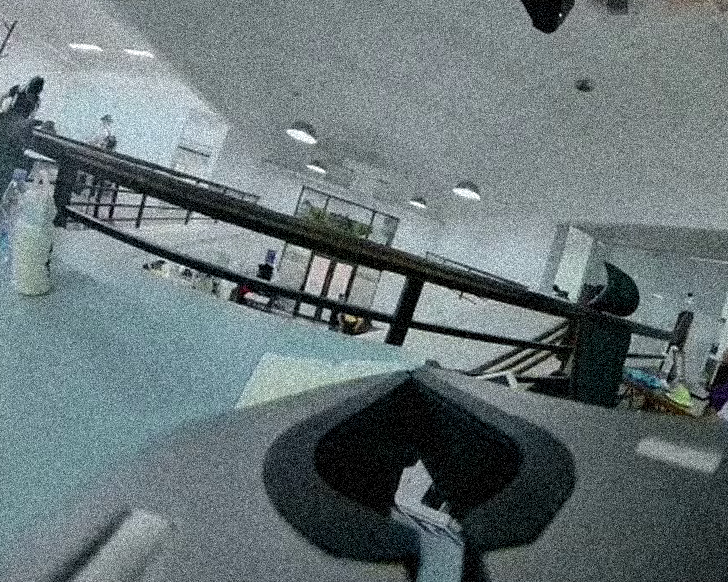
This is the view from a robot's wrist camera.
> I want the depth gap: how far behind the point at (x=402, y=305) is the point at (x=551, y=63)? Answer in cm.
82
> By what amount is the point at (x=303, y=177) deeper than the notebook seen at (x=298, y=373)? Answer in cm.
510
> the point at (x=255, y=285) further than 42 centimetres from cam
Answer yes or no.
Yes.
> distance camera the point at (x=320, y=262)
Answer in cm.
692
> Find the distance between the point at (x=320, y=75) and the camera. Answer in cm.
353
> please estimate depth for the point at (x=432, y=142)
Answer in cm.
459
